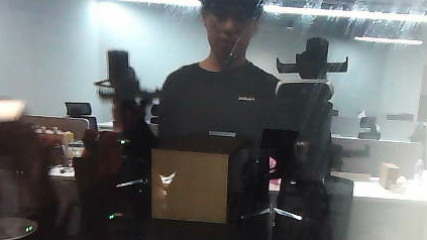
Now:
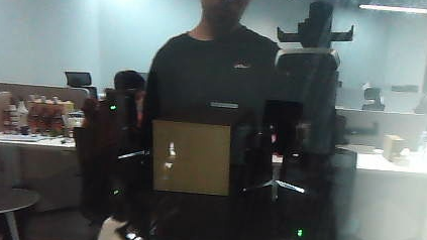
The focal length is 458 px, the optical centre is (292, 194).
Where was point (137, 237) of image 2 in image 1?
out of view
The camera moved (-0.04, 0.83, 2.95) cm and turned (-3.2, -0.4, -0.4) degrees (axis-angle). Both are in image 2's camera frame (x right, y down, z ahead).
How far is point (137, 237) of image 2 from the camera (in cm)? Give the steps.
In image 1: out of view, so can't triangulate
Depth by eye ≈ 147.2 cm
